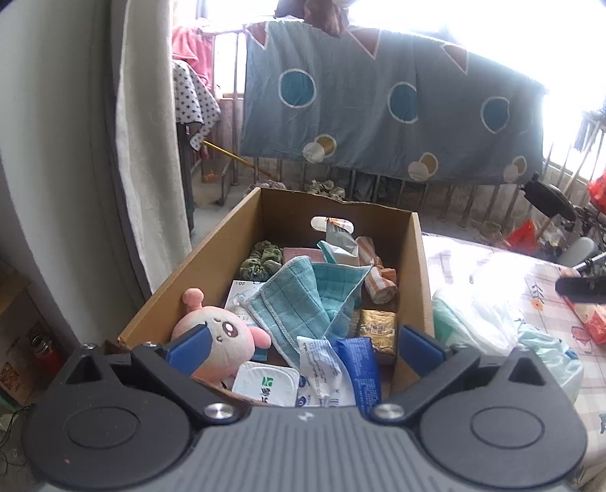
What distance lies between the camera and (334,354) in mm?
289

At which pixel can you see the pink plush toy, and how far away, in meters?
[224, 337], 0.284 meters

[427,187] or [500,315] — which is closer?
[500,315]

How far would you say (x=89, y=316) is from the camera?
596mm

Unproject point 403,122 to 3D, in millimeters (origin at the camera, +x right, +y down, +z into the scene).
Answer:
(497, -623, 1306)

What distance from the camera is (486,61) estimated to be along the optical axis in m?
1.018

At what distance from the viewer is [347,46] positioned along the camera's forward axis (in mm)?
1177

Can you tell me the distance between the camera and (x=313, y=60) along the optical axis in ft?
4.097

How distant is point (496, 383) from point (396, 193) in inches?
64.05

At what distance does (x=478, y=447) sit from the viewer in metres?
0.040

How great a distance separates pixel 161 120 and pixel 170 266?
0.446 metres

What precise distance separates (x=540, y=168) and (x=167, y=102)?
1778 mm

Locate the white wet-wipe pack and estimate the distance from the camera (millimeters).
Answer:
[263, 387], 254 millimeters

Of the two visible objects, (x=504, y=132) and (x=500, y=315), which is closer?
(x=500, y=315)

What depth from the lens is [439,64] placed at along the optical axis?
110.6cm

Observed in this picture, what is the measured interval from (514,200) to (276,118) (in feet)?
4.769

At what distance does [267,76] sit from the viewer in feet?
4.371

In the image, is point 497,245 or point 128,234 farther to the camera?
point 497,245

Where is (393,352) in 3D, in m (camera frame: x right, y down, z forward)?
(0.111, 0.131, 0.329)

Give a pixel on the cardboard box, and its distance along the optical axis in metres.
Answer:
[209, 262], 0.370 metres
